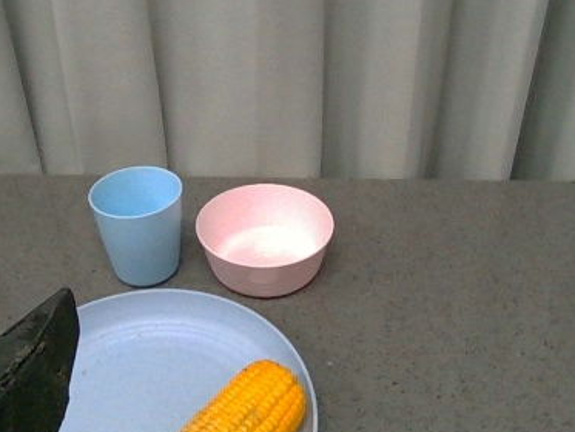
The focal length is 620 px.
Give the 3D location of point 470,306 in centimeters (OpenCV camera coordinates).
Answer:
(15.1, 7.4, 52.0)

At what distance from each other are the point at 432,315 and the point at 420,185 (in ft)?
0.66

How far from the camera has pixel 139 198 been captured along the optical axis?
0.55 meters

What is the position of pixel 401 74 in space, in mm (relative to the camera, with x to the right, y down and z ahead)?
(116, -144, 619)

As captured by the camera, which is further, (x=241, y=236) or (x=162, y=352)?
(x=241, y=236)

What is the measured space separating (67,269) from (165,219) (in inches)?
4.78

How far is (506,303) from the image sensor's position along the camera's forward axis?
52.2cm

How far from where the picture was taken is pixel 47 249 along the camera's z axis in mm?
573

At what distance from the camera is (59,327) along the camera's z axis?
92 millimetres

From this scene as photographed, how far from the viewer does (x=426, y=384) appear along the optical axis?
453 mm

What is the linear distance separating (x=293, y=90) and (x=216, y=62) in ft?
0.27

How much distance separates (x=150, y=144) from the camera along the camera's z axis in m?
0.66

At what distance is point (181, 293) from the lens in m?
0.48

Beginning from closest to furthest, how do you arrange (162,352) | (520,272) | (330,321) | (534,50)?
(162,352)
(330,321)
(520,272)
(534,50)

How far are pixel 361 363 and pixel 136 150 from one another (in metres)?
0.34

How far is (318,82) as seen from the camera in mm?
635

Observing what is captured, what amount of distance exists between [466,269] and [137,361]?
0.29 m

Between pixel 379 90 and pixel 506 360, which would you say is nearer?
pixel 506 360

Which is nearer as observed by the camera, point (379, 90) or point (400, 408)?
point (400, 408)

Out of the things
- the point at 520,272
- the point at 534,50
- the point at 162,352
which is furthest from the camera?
the point at 534,50

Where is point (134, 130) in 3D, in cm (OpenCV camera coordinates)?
(-16.3, -9.2, 64.6)

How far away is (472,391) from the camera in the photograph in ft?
1.47

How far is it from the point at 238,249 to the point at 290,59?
0.640 ft
